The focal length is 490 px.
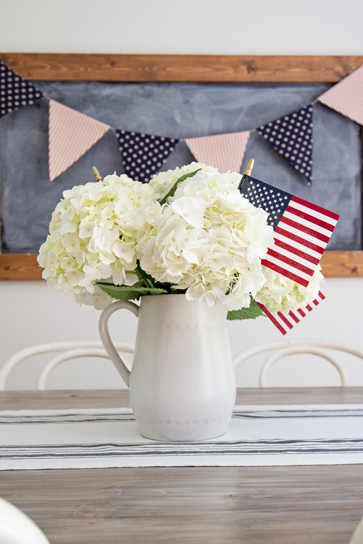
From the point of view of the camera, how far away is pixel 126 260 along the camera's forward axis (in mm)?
630

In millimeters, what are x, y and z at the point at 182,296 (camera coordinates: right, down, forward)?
(1, 34, 679)

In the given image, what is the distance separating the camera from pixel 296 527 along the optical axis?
42cm

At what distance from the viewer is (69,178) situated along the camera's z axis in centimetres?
194

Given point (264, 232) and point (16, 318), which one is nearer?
point (264, 232)

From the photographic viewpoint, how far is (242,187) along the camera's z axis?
733 mm

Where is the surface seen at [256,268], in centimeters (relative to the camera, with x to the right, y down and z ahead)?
(9, 0, 61)

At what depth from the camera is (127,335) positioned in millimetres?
1945

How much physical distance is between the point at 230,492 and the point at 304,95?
181 centimetres

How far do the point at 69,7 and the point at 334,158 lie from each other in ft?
4.02

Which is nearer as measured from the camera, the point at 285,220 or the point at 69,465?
the point at 69,465

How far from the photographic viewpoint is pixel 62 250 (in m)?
0.65

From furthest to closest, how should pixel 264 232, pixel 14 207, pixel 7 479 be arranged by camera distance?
pixel 14 207 → pixel 264 232 → pixel 7 479

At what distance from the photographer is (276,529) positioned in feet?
1.37

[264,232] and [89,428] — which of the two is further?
[89,428]

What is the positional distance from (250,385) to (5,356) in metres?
0.97

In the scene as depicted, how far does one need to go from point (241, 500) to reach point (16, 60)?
6.28 feet

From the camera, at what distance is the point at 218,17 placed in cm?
199

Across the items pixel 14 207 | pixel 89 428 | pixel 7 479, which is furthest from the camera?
pixel 14 207

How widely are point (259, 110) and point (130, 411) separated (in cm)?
146

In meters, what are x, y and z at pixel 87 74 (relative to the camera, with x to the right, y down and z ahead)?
(-0.37, -0.78, 1.92)

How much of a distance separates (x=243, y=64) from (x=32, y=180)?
954 millimetres

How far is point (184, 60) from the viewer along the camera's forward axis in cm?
194
